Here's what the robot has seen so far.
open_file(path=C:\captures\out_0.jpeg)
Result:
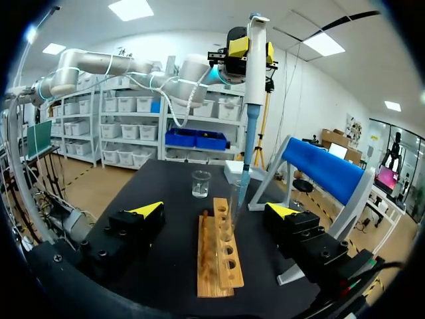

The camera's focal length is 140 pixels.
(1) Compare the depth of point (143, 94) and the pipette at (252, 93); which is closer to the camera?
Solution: pipette at (252, 93)
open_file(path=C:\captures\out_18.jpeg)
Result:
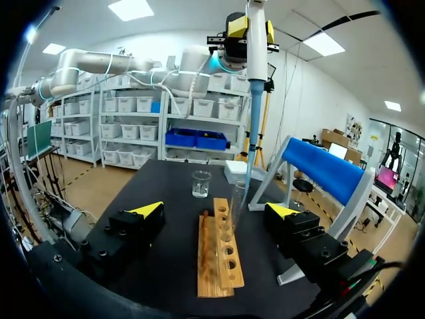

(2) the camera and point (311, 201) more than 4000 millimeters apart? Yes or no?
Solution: No
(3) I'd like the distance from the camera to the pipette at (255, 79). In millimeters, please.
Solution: 135
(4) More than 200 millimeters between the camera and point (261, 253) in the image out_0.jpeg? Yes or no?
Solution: Yes
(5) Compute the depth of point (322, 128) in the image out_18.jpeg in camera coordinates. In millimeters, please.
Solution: 2567
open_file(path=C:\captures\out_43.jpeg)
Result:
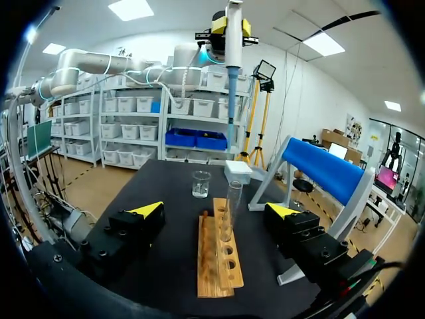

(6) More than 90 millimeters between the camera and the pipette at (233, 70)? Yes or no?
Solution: Yes
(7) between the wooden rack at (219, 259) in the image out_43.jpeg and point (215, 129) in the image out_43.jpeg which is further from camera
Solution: point (215, 129) in the image out_43.jpeg
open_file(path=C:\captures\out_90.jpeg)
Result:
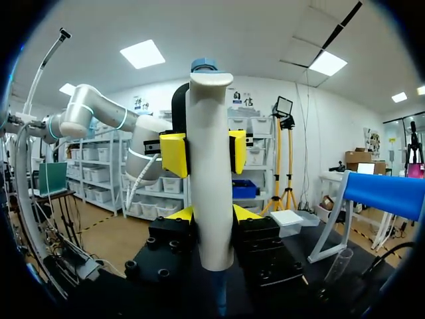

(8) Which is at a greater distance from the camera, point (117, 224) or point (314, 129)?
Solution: point (314, 129)
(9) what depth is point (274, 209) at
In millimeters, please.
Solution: 1689
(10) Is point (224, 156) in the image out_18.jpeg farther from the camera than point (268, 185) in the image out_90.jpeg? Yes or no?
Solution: Yes
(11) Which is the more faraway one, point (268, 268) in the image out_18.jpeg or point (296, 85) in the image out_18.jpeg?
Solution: point (296, 85) in the image out_18.jpeg
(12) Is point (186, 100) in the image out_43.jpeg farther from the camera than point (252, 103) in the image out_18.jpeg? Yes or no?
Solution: Yes
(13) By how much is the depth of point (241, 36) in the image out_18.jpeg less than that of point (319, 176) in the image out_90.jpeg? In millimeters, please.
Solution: 1797
